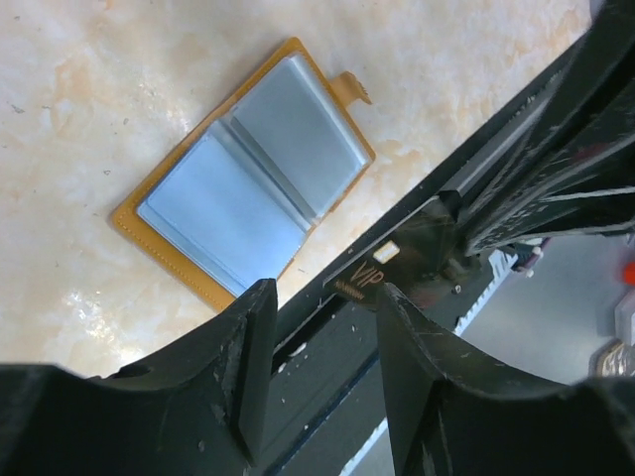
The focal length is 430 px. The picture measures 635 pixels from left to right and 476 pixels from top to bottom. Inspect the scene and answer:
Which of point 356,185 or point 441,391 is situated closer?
point 441,391

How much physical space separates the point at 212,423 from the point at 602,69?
0.172 meters

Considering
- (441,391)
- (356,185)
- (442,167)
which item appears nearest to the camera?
(441,391)

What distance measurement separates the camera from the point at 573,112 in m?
0.159

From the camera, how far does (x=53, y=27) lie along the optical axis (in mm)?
202

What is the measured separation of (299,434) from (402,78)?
286 millimetres

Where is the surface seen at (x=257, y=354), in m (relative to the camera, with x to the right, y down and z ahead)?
(-0.015, 0.029, 0.108)

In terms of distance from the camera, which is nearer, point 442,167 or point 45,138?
point 45,138

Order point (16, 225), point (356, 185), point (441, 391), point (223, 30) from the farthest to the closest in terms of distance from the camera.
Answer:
point (356, 185), point (223, 30), point (16, 225), point (441, 391)

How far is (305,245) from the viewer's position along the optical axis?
0.996ft

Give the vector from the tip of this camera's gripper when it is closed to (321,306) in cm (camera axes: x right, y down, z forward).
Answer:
(0.1, 3.3, 17.6)

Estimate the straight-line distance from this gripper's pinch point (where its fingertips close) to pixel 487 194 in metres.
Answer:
0.083

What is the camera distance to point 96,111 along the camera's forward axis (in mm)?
217

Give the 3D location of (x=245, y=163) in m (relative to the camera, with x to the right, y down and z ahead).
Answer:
(-0.043, -0.045, 0.258)

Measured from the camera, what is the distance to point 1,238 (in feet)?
0.656

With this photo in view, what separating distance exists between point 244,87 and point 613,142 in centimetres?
19.0

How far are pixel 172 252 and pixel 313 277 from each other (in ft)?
0.349

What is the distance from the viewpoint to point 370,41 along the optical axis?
12.41 inches

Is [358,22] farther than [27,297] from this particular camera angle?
Yes

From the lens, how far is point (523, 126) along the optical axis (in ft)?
1.473

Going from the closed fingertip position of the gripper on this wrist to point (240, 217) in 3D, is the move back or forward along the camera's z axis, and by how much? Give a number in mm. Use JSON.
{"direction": "forward", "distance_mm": 111}

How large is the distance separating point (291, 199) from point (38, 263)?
14.3 cm

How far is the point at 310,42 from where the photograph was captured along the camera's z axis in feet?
0.937

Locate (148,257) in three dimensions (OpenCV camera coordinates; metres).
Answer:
(-0.094, 0.011, 0.240)

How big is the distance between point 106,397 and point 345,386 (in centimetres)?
31.9

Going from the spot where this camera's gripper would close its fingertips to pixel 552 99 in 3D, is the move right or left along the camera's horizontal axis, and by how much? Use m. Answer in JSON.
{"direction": "right", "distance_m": 0.090}

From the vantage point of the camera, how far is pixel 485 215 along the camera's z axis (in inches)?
6.89
